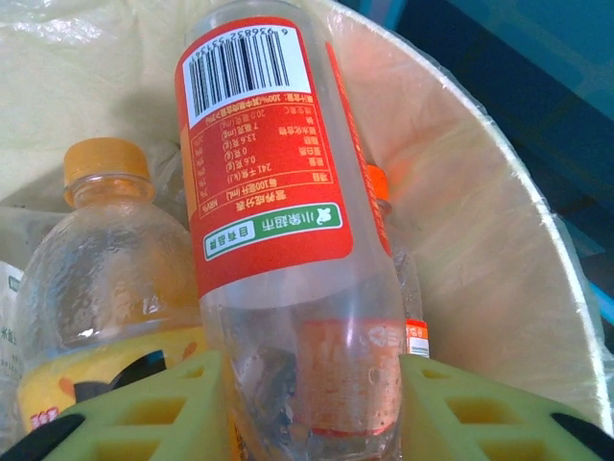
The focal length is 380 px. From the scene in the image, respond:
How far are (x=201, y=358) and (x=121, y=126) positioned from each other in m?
0.135

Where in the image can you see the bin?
(480, 239)

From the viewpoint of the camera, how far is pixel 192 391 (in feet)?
0.234

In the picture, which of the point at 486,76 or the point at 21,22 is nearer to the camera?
the point at 21,22

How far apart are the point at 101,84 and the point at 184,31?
0.146 feet

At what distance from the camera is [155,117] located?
0.568 ft

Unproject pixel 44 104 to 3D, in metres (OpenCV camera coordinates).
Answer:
(-0.105, -0.052, 0.148)

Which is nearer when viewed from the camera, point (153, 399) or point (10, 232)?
point (153, 399)

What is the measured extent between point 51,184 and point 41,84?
62 mm

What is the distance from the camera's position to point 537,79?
0.131 metres

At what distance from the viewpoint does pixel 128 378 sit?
0.351 feet

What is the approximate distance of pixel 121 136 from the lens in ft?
0.597

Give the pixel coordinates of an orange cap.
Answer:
(106, 158)

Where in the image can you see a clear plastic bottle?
(269, 174)

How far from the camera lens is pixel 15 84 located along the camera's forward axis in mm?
135

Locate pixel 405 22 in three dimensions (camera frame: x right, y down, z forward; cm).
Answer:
(3.9, -8.6, 15.2)

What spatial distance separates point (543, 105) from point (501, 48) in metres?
0.026

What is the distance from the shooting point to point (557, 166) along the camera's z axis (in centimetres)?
15.2

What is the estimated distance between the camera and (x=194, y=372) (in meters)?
0.081

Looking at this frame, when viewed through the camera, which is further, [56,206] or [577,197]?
[56,206]
